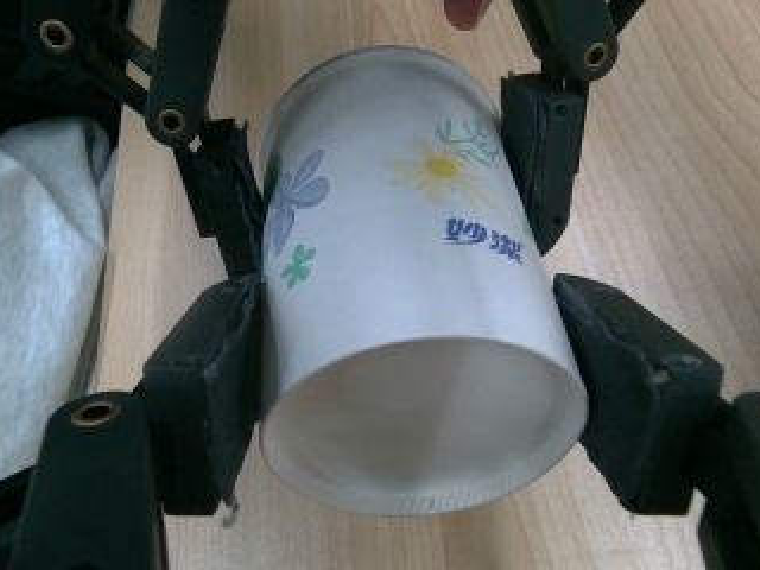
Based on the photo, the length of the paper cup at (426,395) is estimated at 8.8 cm.
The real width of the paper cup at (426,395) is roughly 4.5 cm.
